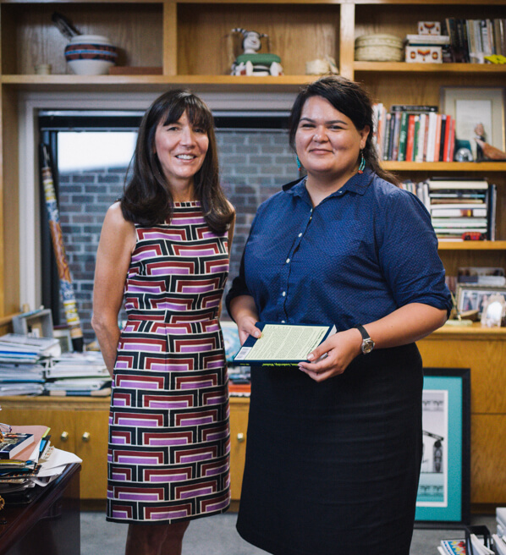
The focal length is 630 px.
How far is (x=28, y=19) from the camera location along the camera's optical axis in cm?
316

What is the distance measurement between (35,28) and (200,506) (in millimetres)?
2529

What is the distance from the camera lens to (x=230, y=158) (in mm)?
3320

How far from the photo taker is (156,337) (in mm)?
1713

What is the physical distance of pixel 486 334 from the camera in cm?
277

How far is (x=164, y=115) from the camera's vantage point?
5.79 ft

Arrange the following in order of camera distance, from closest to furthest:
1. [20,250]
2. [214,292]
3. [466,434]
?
1. [214,292]
2. [466,434]
3. [20,250]

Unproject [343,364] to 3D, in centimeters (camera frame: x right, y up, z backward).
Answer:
(18, -18, -129)

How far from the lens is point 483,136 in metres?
3.06

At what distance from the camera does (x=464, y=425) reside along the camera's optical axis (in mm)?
2773

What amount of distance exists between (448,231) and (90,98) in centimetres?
189

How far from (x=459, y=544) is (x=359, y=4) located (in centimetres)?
242

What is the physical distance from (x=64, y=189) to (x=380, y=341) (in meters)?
2.47

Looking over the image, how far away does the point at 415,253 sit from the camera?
1.35 m

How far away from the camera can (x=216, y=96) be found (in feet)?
10.5

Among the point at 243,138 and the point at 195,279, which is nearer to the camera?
the point at 195,279

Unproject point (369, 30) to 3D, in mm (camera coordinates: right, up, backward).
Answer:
(581, 1232, -3152)

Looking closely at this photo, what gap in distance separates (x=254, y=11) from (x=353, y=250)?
2.16 metres

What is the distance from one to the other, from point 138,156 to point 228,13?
1.65 m

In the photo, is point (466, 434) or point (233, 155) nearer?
point (466, 434)

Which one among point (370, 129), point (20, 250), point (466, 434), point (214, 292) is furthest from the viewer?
point (20, 250)

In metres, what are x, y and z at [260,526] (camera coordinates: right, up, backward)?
(0.02, -0.60, -1.53)

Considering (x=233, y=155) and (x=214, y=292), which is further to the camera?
(x=233, y=155)
